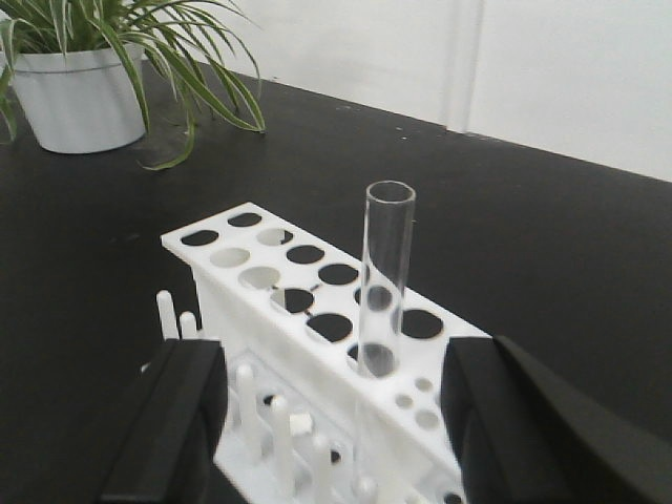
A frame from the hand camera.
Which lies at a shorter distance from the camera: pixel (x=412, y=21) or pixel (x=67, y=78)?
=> pixel (x=67, y=78)
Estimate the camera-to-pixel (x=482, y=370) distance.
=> 10.2 centimetres
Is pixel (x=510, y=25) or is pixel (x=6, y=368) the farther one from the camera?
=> pixel (x=510, y=25)
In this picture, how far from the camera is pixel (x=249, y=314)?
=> 29.8 centimetres
